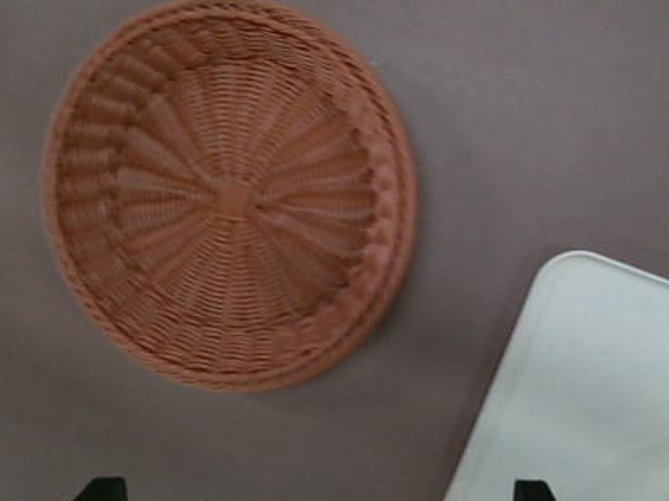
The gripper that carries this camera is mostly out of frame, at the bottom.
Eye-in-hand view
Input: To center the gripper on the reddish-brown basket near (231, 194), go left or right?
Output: Left.
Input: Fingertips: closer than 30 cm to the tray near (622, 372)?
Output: No.
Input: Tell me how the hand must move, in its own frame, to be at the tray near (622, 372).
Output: 20.8 cm to the right, 7.9 cm down, 33.6 cm forward.
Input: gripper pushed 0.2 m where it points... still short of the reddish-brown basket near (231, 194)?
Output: Yes.
